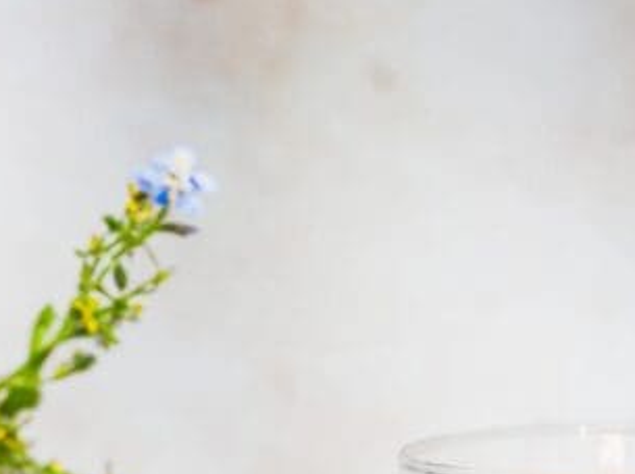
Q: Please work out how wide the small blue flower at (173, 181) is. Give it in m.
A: 0.013
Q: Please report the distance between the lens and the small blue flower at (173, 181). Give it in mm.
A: 807
